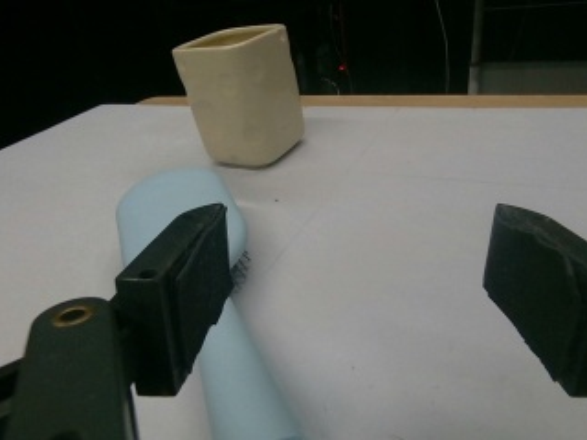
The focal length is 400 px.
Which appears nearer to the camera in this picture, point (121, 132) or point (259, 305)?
point (259, 305)

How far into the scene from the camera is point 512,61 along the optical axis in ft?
4.38

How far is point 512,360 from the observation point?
16.3cm

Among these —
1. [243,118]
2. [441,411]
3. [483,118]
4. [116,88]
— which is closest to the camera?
[441,411]

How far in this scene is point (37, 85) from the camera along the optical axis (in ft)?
2.94

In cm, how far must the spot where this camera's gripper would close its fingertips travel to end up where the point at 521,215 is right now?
4.2

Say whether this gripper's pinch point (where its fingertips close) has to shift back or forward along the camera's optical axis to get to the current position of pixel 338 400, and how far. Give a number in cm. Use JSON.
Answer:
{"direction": "forward", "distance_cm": 5.5}

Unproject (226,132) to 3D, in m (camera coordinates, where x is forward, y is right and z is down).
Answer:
(0.350, -0.057, -0.075)

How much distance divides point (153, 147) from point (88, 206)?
0.12 m

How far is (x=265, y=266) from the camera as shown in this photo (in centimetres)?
24.9

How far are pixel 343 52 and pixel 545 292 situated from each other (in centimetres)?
182.1

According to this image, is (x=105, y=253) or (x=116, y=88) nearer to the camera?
(x=105, y=253)

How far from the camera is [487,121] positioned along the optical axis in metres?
0.35

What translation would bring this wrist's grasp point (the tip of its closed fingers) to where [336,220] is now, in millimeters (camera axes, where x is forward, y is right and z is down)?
(163, 12, -6)

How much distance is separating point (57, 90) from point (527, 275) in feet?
3.51

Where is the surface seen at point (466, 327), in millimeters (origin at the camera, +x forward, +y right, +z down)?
(181, 82, 51)

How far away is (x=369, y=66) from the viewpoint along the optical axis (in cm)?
169.6

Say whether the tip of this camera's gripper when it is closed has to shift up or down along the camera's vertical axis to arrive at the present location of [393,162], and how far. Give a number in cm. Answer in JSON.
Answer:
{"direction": "up", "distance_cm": 5.5}

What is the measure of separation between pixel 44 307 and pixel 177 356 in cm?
22.9

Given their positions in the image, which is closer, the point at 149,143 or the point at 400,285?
the point at 400,285

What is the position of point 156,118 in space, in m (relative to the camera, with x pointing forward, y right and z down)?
(0.565, -0.187, -0.140)

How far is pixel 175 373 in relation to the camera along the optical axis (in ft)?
0.25

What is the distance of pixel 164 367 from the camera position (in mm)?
74

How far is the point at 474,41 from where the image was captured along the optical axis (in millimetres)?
1362

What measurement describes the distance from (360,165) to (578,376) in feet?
0.90

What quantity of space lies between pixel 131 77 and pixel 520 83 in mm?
1280

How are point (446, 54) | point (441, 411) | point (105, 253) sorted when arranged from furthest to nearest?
point (446, 54) > point (105, 253) > point (441, 411)
